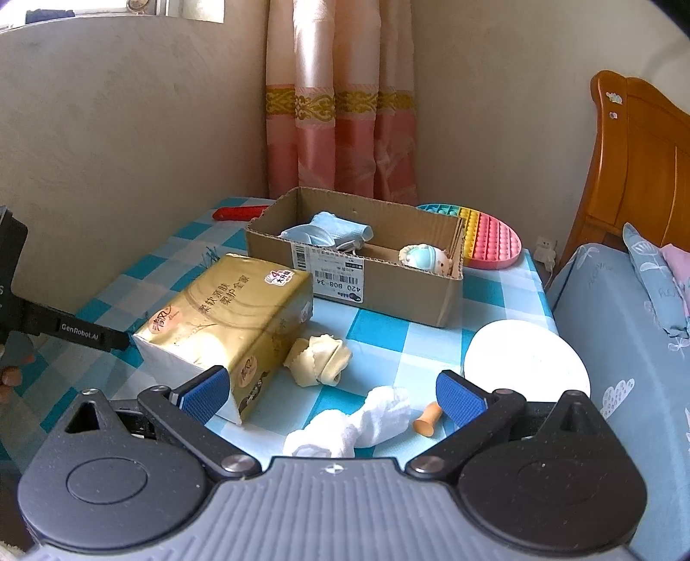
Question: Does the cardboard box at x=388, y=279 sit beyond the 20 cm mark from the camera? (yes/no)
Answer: Yes

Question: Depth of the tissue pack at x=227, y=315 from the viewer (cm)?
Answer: Approximately 23.0 cm

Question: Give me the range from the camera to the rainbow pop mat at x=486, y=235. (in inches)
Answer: Approximately 18.6 in

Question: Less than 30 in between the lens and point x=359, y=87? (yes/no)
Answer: Yes

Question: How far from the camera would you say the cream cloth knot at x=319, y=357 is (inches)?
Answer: Approximately 9.2 in

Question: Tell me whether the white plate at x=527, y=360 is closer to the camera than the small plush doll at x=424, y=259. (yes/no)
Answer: Yes

